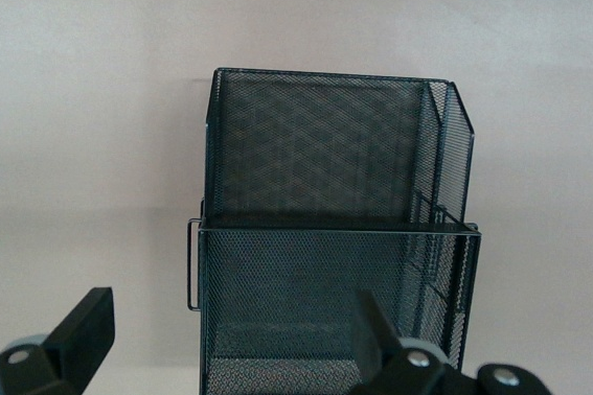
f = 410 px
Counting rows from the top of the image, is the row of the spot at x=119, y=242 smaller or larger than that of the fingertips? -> smaller
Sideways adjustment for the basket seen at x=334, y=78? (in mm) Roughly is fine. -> right 97 mm
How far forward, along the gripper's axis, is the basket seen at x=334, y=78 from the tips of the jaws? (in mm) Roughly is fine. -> 323 mm
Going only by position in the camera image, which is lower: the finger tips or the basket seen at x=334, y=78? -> the finger tips
